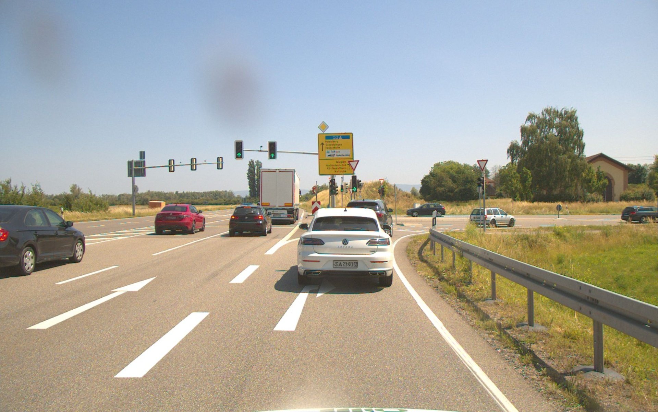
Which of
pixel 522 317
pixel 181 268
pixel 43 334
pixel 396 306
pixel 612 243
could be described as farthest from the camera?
pixel 612 243

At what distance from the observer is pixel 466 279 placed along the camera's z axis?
11.6 meters

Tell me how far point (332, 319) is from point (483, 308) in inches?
99.8

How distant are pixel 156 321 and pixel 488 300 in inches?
209

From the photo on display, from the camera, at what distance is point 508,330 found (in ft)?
22.7

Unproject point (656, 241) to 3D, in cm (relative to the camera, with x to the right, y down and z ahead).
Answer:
(2139, 242, 3675)

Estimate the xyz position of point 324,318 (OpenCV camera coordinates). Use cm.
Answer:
(-14, 149, 748)

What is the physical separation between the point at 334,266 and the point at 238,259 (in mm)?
6541

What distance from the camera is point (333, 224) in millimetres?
9834

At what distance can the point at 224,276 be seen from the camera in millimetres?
11667

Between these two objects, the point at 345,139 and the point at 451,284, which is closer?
the point at 451,284

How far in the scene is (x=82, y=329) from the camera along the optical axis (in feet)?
22.3

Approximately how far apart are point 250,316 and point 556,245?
28.9 m

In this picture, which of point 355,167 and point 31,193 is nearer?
point 355,167

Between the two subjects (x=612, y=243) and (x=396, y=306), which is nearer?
(x=396, y=306)

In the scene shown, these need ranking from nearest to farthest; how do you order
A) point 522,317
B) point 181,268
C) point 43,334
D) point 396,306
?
point 43,334 → point 522,317 → point 396,306 → point 181,268

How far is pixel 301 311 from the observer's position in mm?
7991

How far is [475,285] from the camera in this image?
1048 centimetres

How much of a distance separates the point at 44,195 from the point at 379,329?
45.6 metres

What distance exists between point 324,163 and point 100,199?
29585 millimetres

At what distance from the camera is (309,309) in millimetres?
8189

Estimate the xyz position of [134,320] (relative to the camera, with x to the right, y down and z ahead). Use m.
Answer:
(-2.63, 1.48, 7.28)

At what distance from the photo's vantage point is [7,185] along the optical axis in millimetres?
40238
